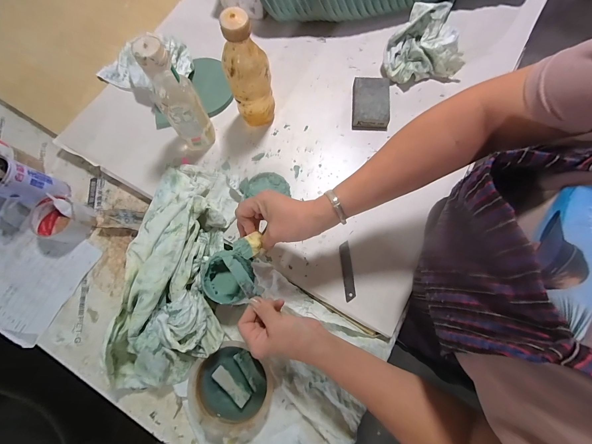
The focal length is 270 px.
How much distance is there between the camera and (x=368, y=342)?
0.44m

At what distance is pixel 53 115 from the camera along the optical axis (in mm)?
580

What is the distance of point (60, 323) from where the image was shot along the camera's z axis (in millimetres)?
481

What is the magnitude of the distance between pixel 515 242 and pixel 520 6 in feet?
2.40

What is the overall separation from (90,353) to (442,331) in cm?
55.1

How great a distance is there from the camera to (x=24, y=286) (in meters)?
0.50

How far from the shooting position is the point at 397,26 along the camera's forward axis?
0.59 meters

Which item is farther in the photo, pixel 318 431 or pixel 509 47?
pixel 509 47

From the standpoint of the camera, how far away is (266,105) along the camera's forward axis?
1.617 ft

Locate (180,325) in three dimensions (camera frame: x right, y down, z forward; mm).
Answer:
(-168, 150, 386)

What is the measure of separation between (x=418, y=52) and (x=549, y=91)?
1.261 ft

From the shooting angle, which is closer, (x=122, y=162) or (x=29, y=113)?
(x=122, y=162)

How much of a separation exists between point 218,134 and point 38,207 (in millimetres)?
357

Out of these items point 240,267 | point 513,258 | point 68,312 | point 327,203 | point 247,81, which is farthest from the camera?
point 68,312

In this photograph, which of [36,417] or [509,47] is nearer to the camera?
[509,47]

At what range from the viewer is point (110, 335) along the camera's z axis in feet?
1.21

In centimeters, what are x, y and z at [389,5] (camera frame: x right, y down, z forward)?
(19.7, -45.9, 56.3)

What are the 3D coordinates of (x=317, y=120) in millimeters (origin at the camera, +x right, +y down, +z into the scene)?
(44, -208, 545)

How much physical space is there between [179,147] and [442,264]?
503 mm

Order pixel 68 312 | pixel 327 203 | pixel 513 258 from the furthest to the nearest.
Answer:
pixel 68 312 > pixel 327 203 > pixel 513 258

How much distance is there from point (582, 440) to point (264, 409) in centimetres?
35.8

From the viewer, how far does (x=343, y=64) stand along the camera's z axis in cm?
58.0

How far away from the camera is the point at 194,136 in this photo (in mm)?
487
